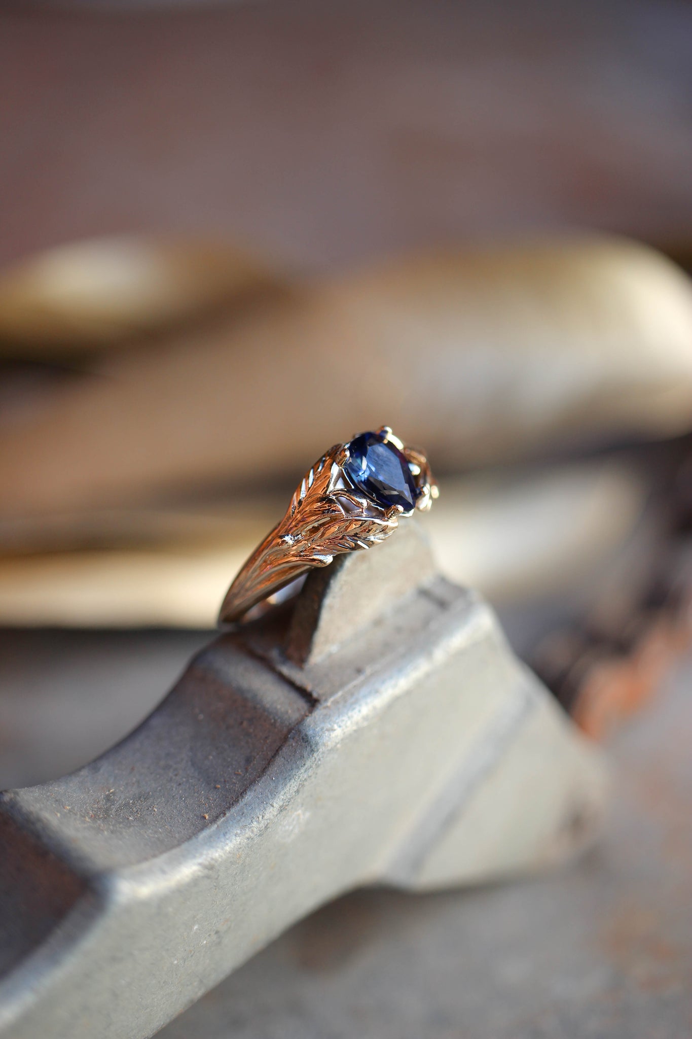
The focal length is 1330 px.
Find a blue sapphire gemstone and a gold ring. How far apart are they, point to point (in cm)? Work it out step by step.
Blue sapphire gemstone: at (380, 472), depth ≈ 9.8 cm
Gold ring: at (335, 513), depth ≈ 9.9 cm
Gap in the image plane ≈ 0.5 cm
Depth gap = 9.9 − 9.8 = 0.1 cm
Distance = √(gap in the image plane² + depth gap²) = √(0.5² + 0.1²) = 0.5 cm
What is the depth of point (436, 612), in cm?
11.5
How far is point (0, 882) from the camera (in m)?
0.096
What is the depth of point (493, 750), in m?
0.126
